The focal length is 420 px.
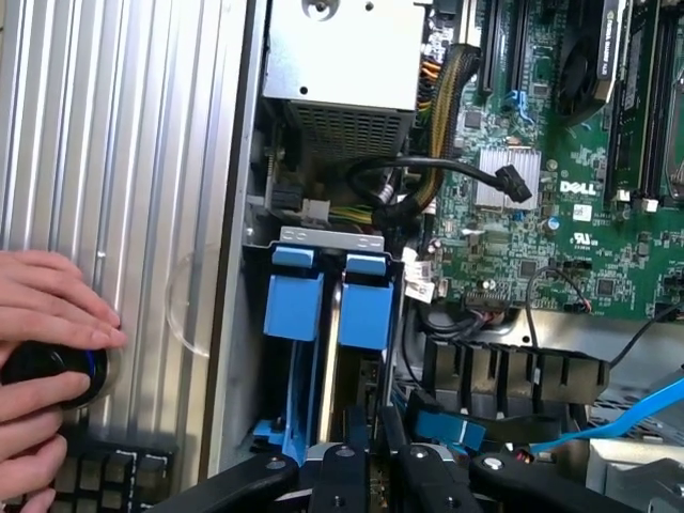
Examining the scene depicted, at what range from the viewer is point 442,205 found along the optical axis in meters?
0.315

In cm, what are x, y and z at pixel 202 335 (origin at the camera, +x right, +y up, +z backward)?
(-11.3, -6.0, -34.3)

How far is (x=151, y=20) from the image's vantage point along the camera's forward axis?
0.348 m

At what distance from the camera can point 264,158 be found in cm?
19.7

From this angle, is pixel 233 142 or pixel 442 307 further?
pixel 442 307

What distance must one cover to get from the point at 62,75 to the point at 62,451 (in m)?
0.298

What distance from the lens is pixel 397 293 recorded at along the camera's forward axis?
0.180 meters

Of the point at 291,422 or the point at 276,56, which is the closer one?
the point at 276,56

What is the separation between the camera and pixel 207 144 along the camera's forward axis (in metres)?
0.346

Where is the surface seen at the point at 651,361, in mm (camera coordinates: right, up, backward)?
(242, -78, -324)

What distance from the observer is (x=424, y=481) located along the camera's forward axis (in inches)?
3.65

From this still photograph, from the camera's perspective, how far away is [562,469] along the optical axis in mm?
233

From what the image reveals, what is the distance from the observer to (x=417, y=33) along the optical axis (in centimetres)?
16.9

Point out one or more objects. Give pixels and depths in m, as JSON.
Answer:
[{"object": "disk", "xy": [364, 312], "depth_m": 0.179}]

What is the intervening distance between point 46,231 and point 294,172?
10.29 inches

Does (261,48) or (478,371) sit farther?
(478,371)

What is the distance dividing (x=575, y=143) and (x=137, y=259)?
14.05 inches

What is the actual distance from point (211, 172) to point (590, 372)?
30.4 centimetres
